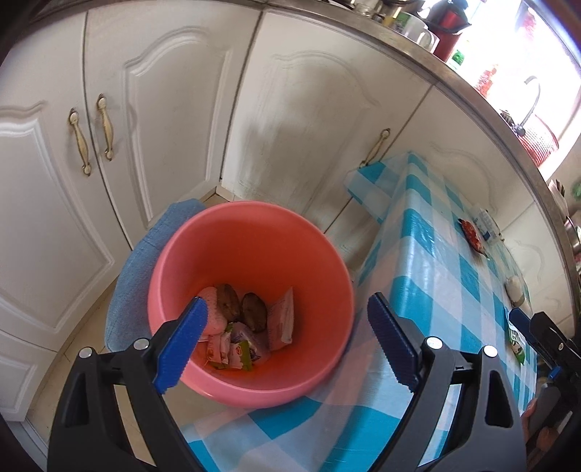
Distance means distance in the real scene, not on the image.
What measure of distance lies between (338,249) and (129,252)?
2.160 ft

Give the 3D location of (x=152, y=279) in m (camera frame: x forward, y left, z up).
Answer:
(0.170, 0.119, -0.037)

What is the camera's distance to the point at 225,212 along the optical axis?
250 mm

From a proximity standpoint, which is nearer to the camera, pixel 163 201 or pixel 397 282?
pixel 397 282

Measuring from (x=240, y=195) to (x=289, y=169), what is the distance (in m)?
0.25

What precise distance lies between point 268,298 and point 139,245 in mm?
257

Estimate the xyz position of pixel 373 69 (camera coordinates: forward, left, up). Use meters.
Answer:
(0.341, -0.180, 0.352)

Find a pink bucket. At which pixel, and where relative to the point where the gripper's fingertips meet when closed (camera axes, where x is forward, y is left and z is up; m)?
[254, 236], offset (0.170, 0.044, 0.036)

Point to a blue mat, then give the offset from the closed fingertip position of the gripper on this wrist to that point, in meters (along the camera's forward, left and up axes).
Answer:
(145, 254), offset (0.082, 0.157, 0.016)

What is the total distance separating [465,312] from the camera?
0.584ft

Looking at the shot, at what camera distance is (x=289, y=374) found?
0.712 feet

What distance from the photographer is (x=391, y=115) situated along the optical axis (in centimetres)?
39.5

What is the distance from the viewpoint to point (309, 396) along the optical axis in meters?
0.17

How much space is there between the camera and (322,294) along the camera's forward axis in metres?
0.29

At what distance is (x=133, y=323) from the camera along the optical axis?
7.36 inches

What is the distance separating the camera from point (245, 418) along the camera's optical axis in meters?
0.16

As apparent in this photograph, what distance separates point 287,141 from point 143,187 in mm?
386

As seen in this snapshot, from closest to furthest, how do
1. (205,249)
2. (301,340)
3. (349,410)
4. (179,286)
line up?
(349,410), (179,286), (205,249), (301,340)

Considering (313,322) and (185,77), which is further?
(185,77)
